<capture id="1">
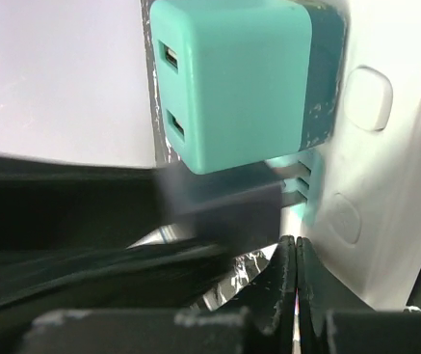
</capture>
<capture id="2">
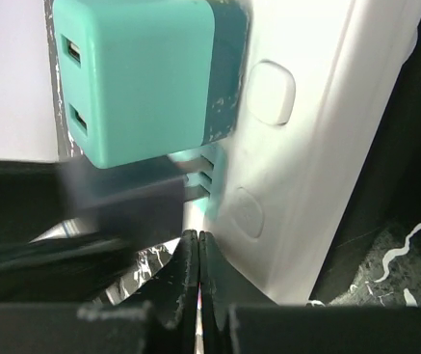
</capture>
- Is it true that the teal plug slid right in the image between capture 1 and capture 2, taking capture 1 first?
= no
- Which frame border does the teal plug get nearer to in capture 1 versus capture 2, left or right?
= right
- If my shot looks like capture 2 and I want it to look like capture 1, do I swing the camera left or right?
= left
